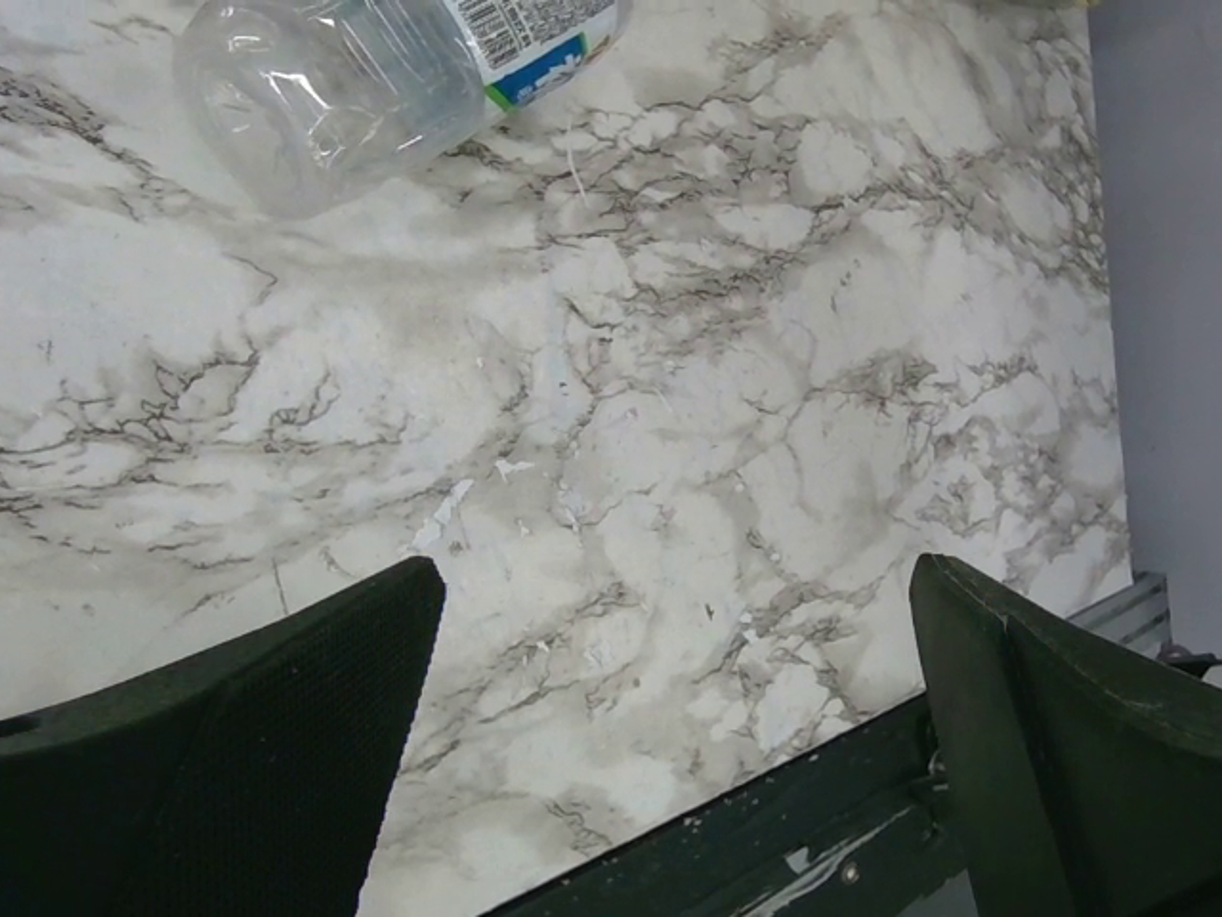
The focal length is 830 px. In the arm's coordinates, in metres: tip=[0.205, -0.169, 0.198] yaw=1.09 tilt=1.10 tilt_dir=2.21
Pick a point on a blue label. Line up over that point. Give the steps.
Blue label: pixel (524, 85)
Spot straight below the gripper: (332, 544)
Gap right in the picture ≈ 0.042 m
Gap up in the picture ≈ 0.162 m
Picture right, in the arm's axes = (cos(yaw), sin(yaw)) = (cos(1.09), sin(1.09)) = (0.462, 0.887)
Picture up, in the arm's axes = (-sin(yaw), cos(yaw)) = (-0.887, 0.462)
Move = gap right · picture right + gap up · picture up = 0.042 · (0.462, 0.887) + 0.162 · (-0.887, 0.462) = (-0.124, 0.112) m
Goal = tip + move = (0.205, -0.169) + (-0.124, 0.112) = (0.081, -0.057) m
Length of the move = √((-0.124)² + 0.112²) = 0.167 m
Lined up before moving (within 0.02 m)? 0.167 ≥ 0.02, so no
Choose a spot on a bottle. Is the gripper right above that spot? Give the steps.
Bottle: pixel (333, 86)
Spot straight below the gripper: (332, 544)
Gap right in the picture ≈ -0.016 m
Gap up in the picture ≈ 0.150 m
Picture right, in the arm's axes = (cos(yaw), sin(yaw)) = (cos(1.09), sin(1.09)) = (0.462, 0.887)
Picture up, in the arm's axes = (-sin(yaw), cos(yaw)) = (-0.887, 0.462)
Move = gap right · picture right + gap up · picture up = -0.016 · (0.462, 0.887) + 0.150 · (-0.887, 0.462) = (-0.140, 0.055) m
Goal = tip + move = (0.205, -0.169) + (-0.140, 0.055) = (0.065, -0.114) m
Length of the move = √((-0.140)² + 0.055²) = 0.150 m
Lined up (within 0.02 m)? 0.150 ≥ 0.02, so no
